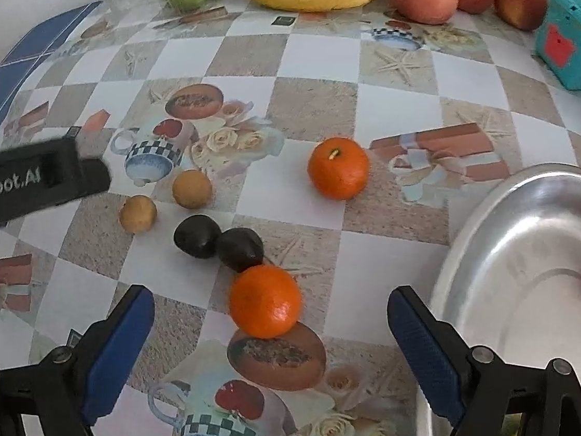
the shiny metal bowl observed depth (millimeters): 143
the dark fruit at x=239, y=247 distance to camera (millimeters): 165
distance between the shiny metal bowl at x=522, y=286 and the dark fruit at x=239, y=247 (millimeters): 173
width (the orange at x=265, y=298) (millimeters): 35
